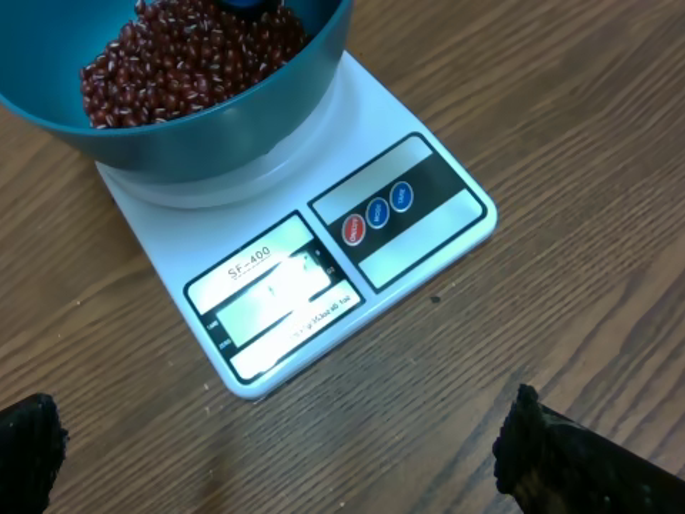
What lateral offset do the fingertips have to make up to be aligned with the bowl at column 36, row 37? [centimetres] Left 12.3 centimetres.
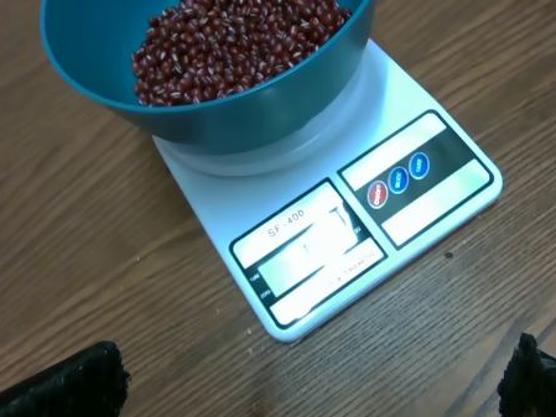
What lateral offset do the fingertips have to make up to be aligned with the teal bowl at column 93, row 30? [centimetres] Left 12.4 centimetres.
